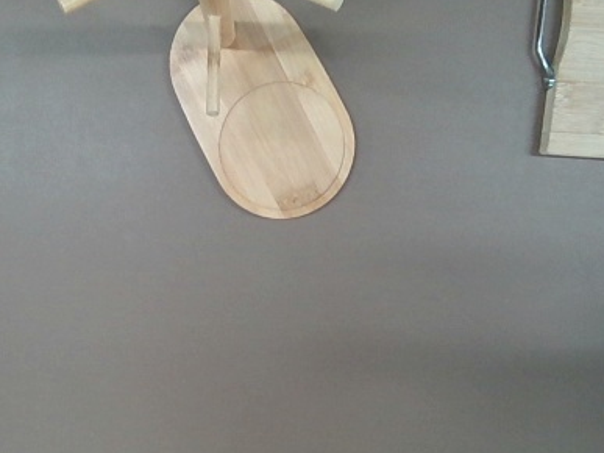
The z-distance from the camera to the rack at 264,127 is 58.5 cm.
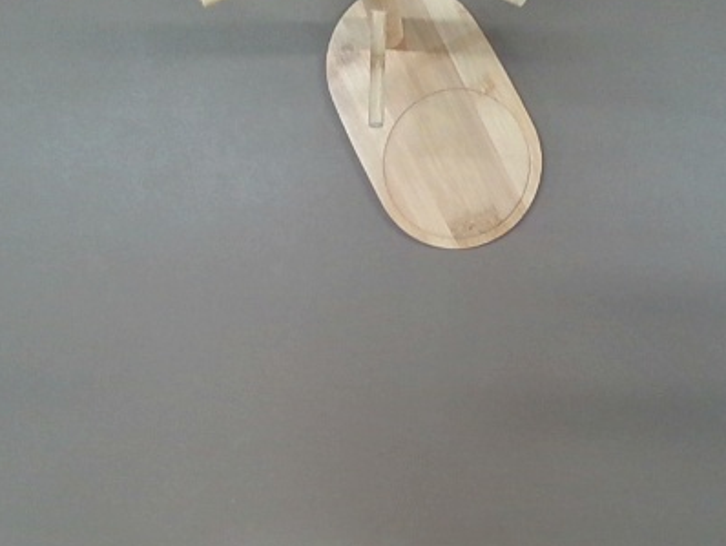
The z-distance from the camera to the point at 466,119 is 57.8 cm.
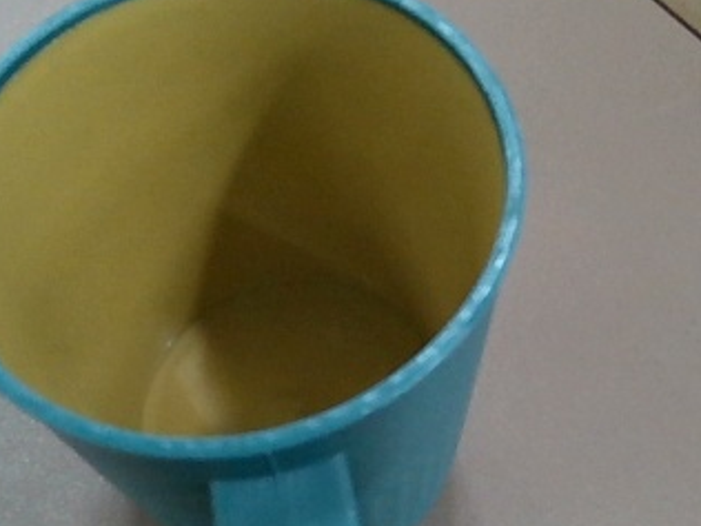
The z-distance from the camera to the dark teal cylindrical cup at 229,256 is 19.1 cm.
